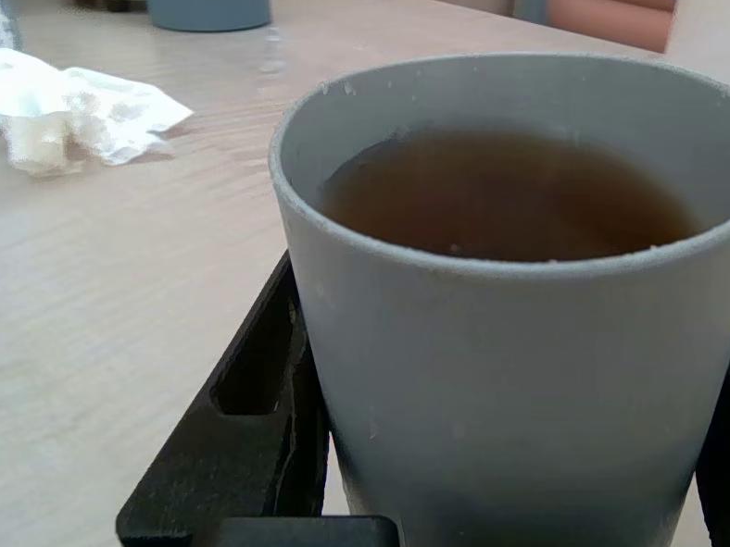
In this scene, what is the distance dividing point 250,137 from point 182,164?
0.050 meters

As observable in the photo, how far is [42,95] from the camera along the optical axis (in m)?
0.309

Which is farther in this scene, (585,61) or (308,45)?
(308,45)

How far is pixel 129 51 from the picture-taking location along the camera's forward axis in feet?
1.791

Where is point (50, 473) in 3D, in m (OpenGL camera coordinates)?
(-0.091, -0.058, -0.192)

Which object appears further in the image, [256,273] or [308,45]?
[308,45]

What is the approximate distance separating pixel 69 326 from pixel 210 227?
0.079 meters

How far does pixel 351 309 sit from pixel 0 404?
7.55 inches

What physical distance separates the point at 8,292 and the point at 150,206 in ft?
0.253

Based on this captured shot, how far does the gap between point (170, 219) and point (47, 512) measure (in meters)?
0.156

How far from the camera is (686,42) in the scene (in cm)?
23.6

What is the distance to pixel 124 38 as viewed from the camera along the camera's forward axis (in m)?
0.582

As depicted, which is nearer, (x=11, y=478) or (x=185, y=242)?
(x=11, y=478)

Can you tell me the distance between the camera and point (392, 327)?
0.064m

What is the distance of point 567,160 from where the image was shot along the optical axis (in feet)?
0.359

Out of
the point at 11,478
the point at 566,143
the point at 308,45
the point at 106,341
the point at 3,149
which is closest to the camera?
the point at 566,143

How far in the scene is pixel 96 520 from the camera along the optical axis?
177mm

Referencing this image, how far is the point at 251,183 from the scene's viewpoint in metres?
0.338

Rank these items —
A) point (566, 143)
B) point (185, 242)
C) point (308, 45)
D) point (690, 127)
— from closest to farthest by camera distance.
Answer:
point (690, 127) < point (566, 143) < point (185, 242) < point (308, 45)

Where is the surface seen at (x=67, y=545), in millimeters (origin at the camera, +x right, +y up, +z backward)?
(-78, -72, -172)

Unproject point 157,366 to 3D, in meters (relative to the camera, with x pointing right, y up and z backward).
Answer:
(-0.072, -0.032, -0.226)

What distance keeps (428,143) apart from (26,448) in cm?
16.4

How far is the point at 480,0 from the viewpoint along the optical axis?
1357 mm
